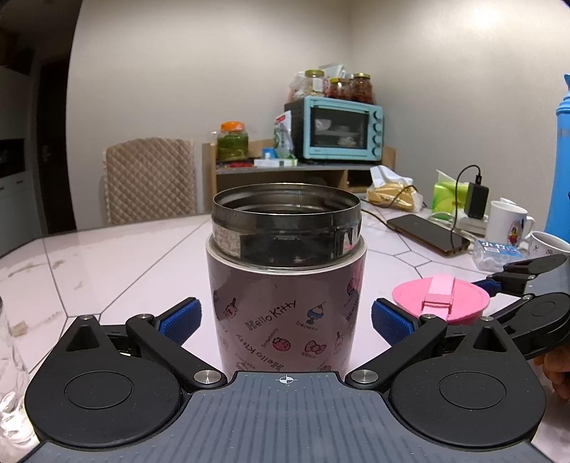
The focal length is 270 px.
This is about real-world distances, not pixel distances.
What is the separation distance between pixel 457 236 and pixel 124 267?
1.764ft

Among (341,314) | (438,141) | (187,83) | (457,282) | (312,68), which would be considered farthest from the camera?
(312,68)

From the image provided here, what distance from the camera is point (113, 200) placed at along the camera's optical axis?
0.993 m

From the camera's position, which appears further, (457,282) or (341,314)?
(457,282)

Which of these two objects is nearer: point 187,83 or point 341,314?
point 341,314

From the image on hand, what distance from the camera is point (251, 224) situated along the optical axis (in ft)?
0.352

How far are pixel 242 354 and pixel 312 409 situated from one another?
85 mm

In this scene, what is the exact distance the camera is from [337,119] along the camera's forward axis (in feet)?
3.838

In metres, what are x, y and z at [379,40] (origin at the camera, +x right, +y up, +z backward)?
(0.505, 1.060, -1.101)

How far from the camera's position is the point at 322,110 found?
1116 millimetres

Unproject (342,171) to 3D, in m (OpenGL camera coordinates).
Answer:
(0.253, 0.291, -1.169)

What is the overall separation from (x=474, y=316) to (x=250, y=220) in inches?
7.12

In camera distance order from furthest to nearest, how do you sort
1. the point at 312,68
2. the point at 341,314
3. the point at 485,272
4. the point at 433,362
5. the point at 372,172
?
the point at 312,68 > the point at 372,172 > the point at 485,272 > the point at 341,314 > the point at 433,362

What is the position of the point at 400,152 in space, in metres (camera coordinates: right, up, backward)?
(0.559, 0.409, -1.191)

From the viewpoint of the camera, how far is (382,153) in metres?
1.290

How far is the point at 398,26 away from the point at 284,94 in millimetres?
731

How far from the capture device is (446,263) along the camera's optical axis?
35.2cm

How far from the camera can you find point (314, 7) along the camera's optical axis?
3.785ft

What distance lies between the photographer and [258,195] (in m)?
0.145

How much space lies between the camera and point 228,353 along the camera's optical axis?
0.135m

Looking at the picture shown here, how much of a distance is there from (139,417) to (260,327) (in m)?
0.077

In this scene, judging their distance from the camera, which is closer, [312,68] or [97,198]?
[97,198]

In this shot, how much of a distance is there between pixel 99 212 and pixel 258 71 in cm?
108.9
